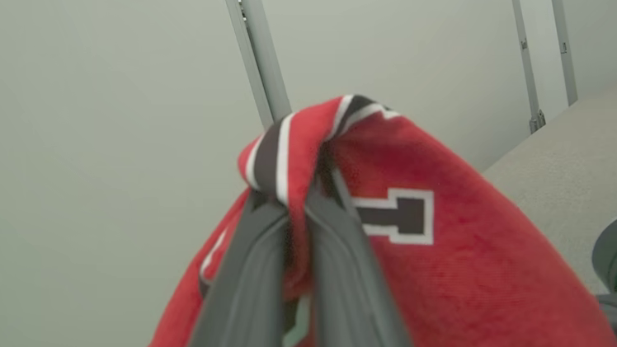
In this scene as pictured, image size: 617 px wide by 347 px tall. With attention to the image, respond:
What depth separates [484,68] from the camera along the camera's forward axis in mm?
1263

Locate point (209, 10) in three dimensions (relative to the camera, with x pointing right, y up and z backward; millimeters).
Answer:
(-177, 292, -692)

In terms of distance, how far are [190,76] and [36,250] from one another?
34.6cm

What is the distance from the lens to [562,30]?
3.799ft

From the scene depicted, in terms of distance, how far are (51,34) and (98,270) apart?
14.19 inches

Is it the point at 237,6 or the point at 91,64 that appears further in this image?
the point at 237,6

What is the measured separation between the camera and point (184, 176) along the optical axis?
2.307 ft

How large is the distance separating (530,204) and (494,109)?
0.825 m

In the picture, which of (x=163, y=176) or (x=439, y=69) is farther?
(x=439, y=69)

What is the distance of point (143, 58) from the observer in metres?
0.634

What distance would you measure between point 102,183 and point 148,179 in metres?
0.070

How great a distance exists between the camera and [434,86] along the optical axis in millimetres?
1108

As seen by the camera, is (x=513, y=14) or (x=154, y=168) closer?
(x=154, y=168)

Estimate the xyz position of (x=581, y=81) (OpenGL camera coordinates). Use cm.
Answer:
(83.8, 28.1, -119.7)

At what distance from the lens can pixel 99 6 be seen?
583 millimetres

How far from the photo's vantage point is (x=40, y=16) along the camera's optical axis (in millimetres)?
539

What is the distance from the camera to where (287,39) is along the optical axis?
79.4cm

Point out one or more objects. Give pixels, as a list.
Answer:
- garment (481,296)
